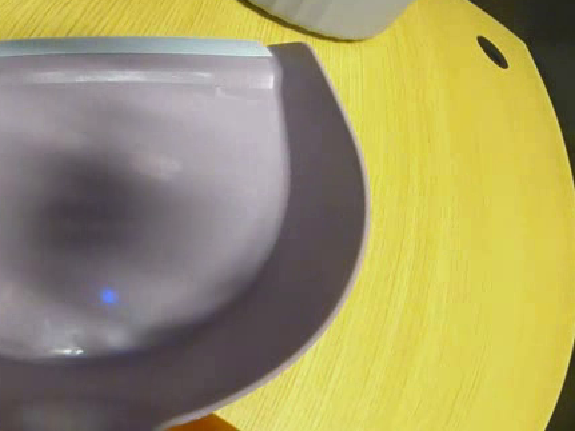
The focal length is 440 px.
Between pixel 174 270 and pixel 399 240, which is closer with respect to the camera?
pixel 174 270

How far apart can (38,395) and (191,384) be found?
4.7 centimetres

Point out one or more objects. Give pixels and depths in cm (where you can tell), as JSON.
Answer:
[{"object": "yellow wooden worktop", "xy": [439, 239]}, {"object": "pale lilac plastic dustpan", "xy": [66, 199], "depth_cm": 13.9}]

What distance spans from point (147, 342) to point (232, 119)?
0.339 feet

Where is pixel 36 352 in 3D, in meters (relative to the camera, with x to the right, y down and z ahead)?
(-0.081, 0.057, 0.123)

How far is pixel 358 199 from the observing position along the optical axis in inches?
5.92

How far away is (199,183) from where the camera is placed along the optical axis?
0.163 m

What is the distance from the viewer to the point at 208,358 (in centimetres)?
13.4

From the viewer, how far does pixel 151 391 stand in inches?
4.64

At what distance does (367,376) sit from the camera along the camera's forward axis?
0.234m

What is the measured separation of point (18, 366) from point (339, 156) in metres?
0.142

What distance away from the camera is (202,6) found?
27.9cm

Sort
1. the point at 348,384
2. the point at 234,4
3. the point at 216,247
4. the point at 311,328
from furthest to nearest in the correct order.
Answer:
the point at 234,4
the point at 348,384
the point at 216,247
the point at 311,328

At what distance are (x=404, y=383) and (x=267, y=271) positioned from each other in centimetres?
15.3

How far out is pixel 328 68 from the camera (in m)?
0.303

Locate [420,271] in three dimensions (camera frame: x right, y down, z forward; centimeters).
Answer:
(9.3, 4.0, 27.4)

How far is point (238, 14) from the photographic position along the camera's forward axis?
0.290 meters
